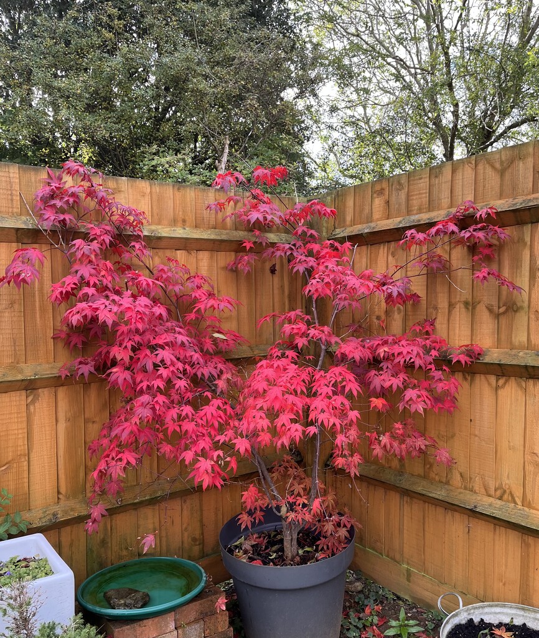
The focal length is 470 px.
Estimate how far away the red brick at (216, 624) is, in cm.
225.2
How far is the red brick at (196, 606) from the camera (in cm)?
220.7
